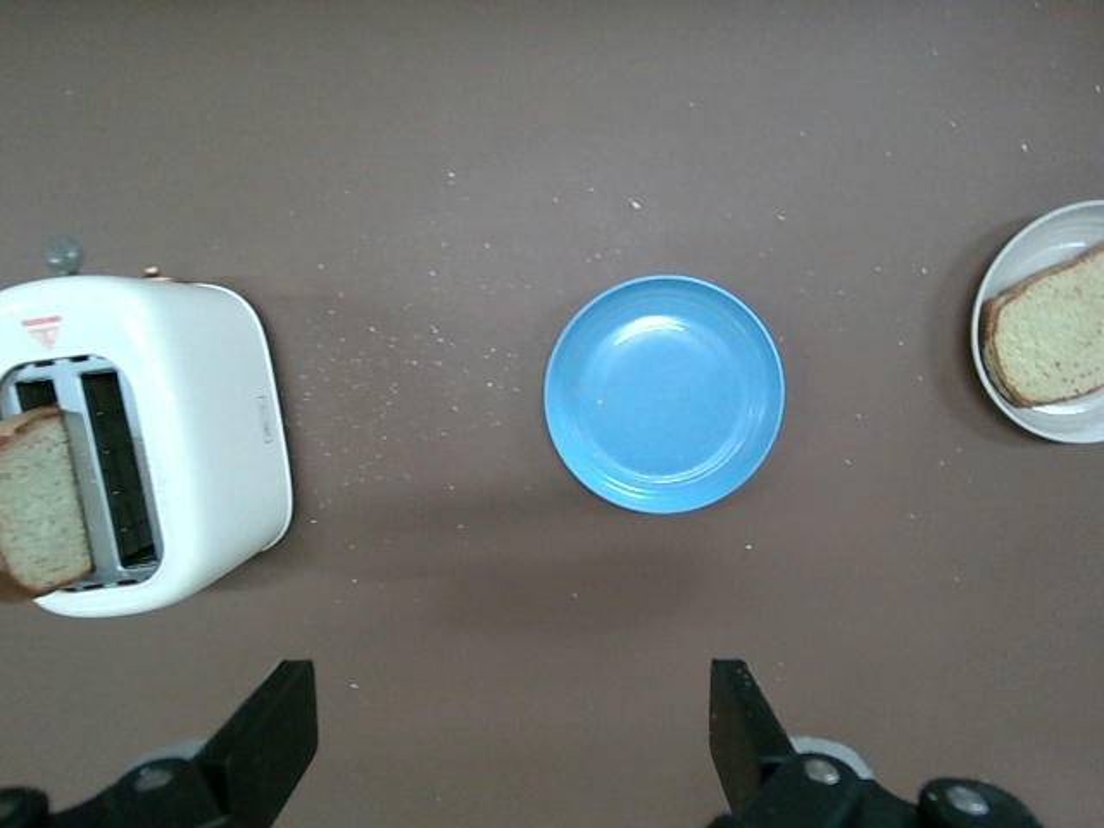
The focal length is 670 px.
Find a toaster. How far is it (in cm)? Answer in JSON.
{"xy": [156, 366], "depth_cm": 41.8}
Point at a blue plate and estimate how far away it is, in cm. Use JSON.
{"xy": [664, 387], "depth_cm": 56.7}
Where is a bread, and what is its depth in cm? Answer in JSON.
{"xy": [43, 539], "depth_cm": 39.6}
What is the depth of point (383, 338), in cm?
57.1
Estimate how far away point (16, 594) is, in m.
0.378
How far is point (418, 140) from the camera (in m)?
0.550
